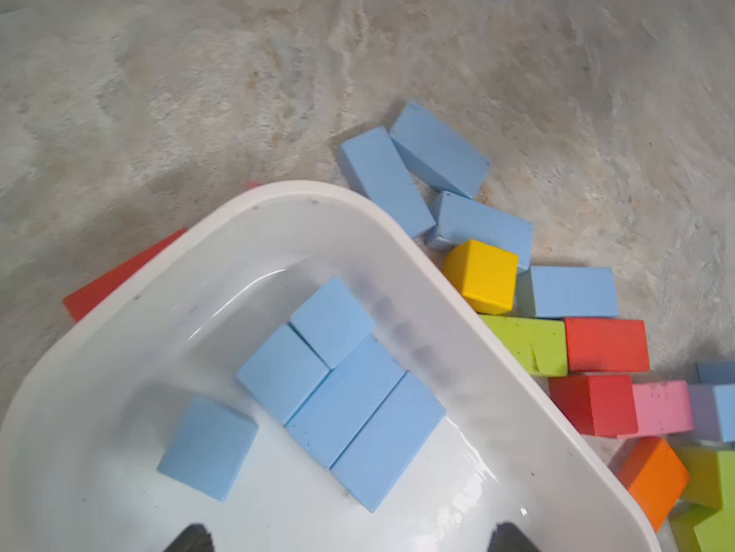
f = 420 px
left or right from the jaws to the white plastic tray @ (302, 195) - Left
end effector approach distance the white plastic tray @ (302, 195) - 0.096 metres
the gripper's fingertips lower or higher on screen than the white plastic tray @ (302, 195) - Lower
